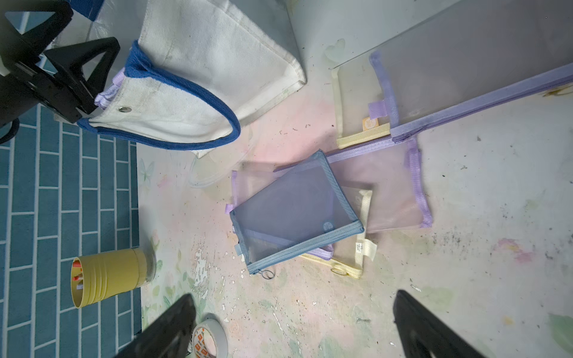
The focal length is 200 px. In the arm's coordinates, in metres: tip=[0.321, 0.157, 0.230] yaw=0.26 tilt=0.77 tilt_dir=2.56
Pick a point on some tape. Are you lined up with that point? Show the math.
Tape: pixel (209, 332)
Where the gripper would land if lowered vertically: (377, 236)
Offset right in the picture ≈ -0.334 m
Offset up in the picture ≈ -0.214 m
Picture right, in the arm's axes = (cos(yaw), sin(yaw)) = (cos(0.26), sin(0.26)) = (0.966, 0.257)
Picture up, in the arm's axes = (-sin(yaw), cos(yaw)) = (-0.257, 0.966)
Move = offset right × picture right + offset up × picture up = -0.334 × (0.966, 0.257) + (-0.214) × (-0.257, 0.966) = (-0.268, -0.293) m
Target = tip + move = (0.321, 0.157) + (-0.268, -0.293) = (0.053, -0.136) m
Distance to move = √((-0.268)² + (-0.293)²) = 0.397 m
Lined up (within 0.02 m)? 0.397 ≥ 0.02, so no
